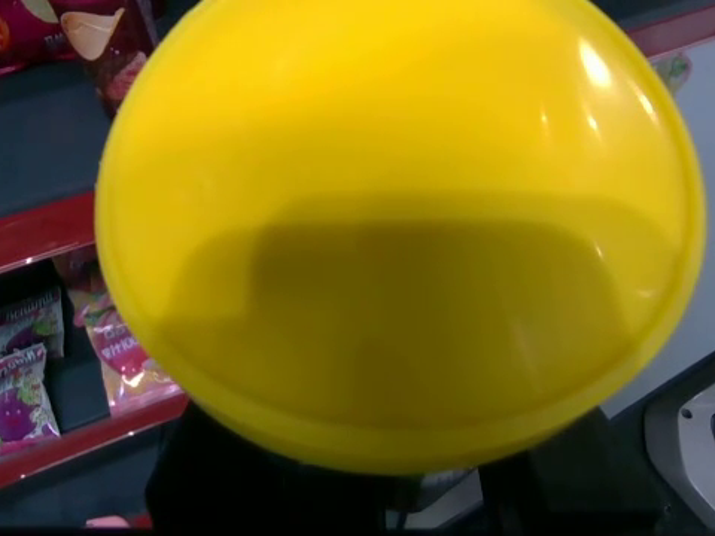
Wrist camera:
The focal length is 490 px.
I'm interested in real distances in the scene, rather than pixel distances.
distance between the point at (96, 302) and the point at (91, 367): 0.10 metres.
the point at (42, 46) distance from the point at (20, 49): 0.02 metres.
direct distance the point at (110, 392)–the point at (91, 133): 0.42 metres.
